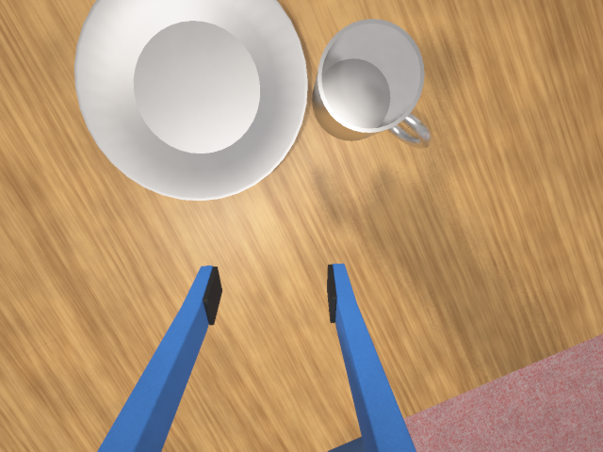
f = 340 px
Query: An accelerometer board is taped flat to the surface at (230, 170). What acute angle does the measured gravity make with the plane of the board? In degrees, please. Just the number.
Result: 69
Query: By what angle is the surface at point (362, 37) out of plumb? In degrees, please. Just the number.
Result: 0
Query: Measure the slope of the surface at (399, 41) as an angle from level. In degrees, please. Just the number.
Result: 90
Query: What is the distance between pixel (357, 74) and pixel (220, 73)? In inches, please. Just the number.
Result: 5.2
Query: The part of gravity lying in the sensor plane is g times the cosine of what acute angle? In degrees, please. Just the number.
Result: 80
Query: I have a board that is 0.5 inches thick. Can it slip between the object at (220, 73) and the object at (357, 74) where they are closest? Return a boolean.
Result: False
